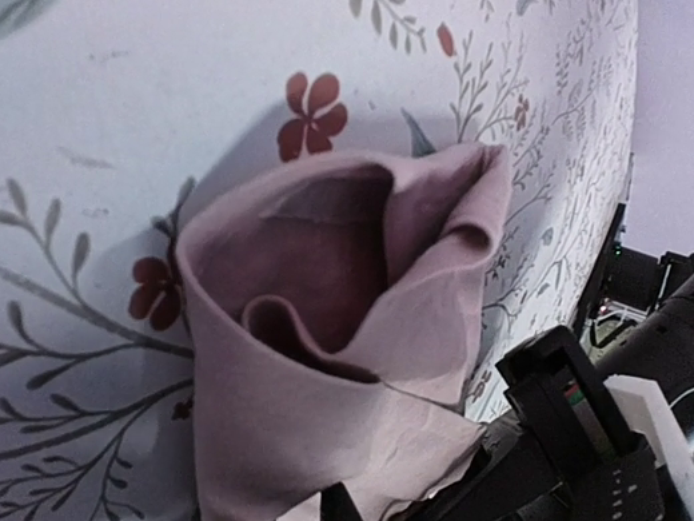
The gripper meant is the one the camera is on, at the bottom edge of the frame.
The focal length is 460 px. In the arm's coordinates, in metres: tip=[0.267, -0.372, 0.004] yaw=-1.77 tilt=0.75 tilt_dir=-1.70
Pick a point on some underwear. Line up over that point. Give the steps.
Underwear: at (327, 356)
Going straight down, the gripper lands at: (276, 483)
Offset right in the picture ~ 0.008 m
Offset up in the picture ~ 0.037 m
Picture right, in the arm's axes = (cos(yaw), sin(yaw)) = (cos(-1.77), sin(-1.77)) = (-0.198, -0.980)
Picture up, in the arm's axes = (-sin(yaw), cos(yaw)) = (0.980, -0.198)
Move = offset right * picture right + offset up * picture up = 0.008 * (-0.198, -0.980) + 0.037 * (0.980, -0.198) = (0.035, -0.015) m
New position = tip + move = (0.267, -0.372) + (0.035, -0.015) = (0.302, -0.387) m
Length of the move = sqrt(0.035**2 + (-0.015)**2) = 0.038 m
Lined up before moving (within 0.02 m)? 0.038 >= 0.02, so no
